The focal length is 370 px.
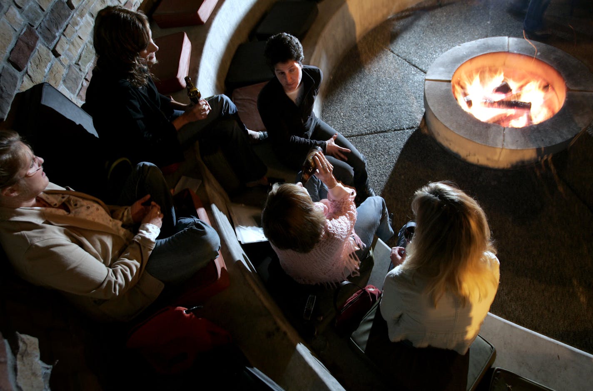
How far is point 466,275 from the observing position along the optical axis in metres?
1.66

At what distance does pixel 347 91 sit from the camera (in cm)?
418

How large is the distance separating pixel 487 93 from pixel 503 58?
393 millimetres

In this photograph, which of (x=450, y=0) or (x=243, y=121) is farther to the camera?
(x=450, y=0)

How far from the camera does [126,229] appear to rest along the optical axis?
2.10 meters

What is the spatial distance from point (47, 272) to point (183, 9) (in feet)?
9.35

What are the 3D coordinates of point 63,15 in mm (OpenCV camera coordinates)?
(-1744, -1354, 2789)

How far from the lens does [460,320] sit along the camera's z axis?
1.71m

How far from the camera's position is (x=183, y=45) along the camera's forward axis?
10.8 ft

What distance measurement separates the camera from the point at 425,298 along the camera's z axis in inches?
66.5

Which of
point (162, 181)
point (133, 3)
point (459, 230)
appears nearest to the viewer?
point (459, 230)

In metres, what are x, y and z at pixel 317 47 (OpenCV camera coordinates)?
(0.23, -1.60, 4.00)

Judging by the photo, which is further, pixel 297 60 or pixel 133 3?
pixel 133 3

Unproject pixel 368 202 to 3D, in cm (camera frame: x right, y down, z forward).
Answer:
(52, 5, 269)

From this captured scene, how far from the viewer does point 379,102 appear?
4020mm

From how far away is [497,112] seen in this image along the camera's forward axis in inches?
141

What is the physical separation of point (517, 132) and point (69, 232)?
11.0 ft

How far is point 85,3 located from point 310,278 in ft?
9.22

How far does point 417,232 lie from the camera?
5.74ft

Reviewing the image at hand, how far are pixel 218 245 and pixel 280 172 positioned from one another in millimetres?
1097

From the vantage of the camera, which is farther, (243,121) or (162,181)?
(243,121)

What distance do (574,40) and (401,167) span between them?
9.11 feet

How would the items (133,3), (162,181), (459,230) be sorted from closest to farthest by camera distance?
(459,230)
(162,181)
(133,3)
